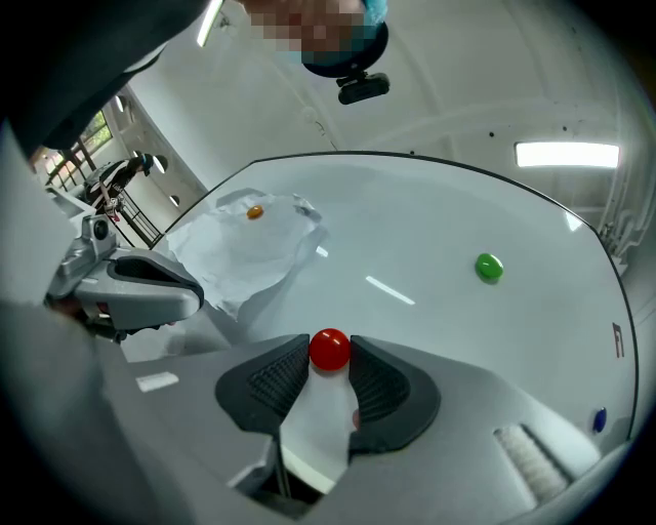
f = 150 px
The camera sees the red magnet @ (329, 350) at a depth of 4.0 inches.
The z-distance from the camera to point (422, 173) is 9.7 inches.
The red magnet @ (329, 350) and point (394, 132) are 99.0 inches apart.
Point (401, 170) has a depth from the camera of 10.4 inches.
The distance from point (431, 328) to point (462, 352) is 1.3 inches.
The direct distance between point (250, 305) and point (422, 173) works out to 13.7 inches.
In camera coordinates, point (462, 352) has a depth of 3.3 inches.
